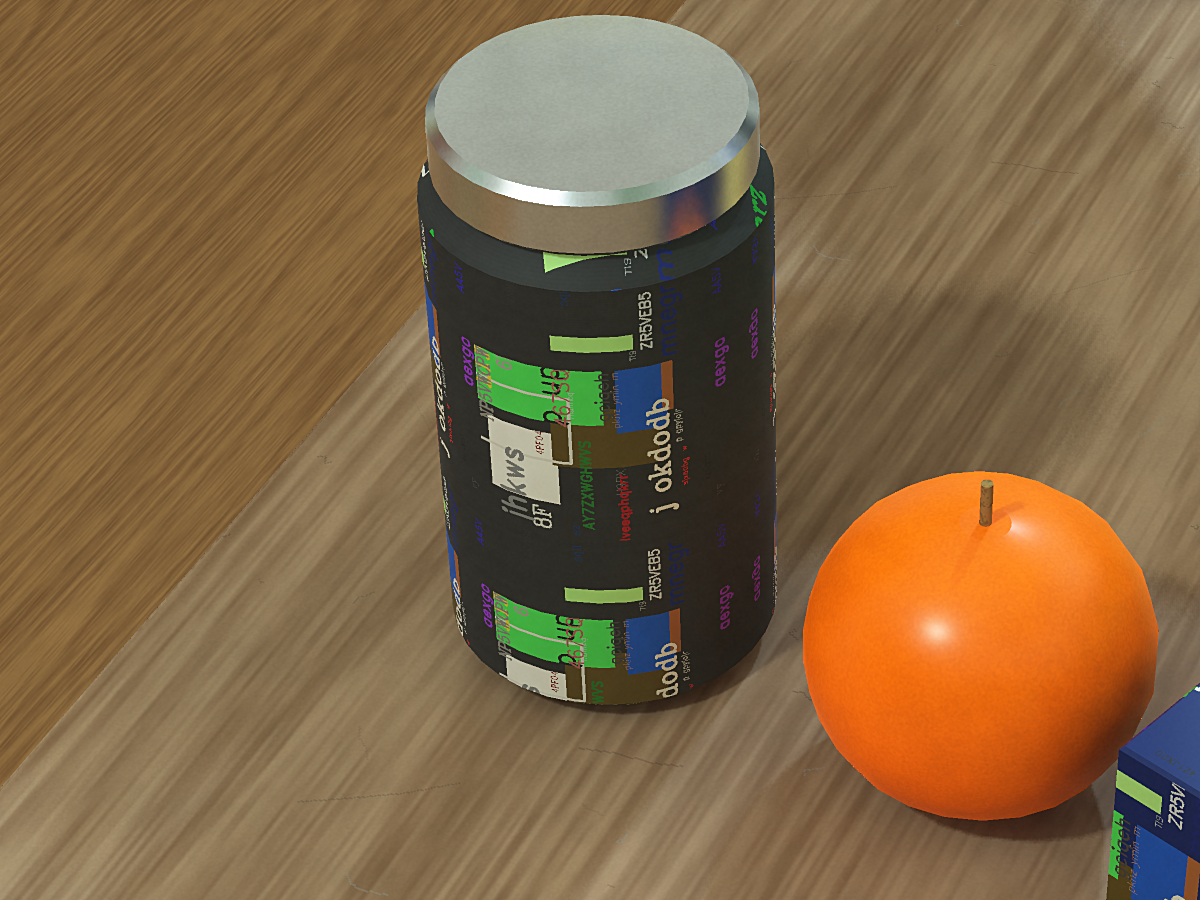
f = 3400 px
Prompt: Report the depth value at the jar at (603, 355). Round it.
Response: It's roughly 0.7 m from the lens.

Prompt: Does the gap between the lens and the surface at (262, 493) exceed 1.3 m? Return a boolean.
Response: False

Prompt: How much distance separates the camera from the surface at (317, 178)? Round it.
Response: The depth is 2.4 m.

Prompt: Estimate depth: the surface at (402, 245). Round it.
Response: It's about 2.4 m away.

